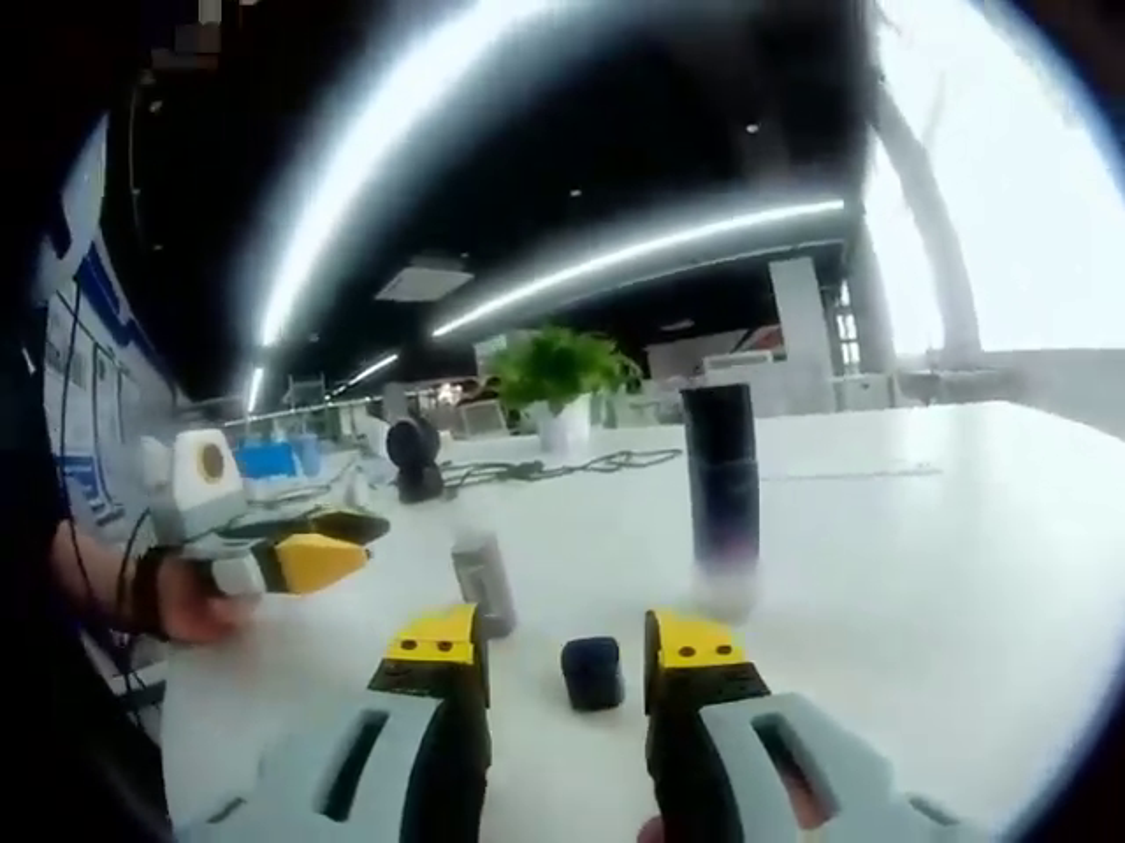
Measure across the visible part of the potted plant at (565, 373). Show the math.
Physical size ≈ 25.7 cm
Endpoints: (527, 412), (602, 337)
Size in pixels = sqrt((602 - 527)^2 + (412 - 337)^2) = 106 px
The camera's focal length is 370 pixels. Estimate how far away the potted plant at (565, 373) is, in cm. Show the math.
Distance = focal length * physical size / size in pixels = 370 * 25.7 / 106 = 89.7 cm
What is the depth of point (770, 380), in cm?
120.6
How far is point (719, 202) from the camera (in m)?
3.008
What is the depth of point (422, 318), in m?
4.774
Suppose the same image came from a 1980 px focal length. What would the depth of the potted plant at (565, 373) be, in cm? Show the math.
Distance = focal length * physical size / size in pixels = 1980 * 25.7 / 106 = 480.1 cm
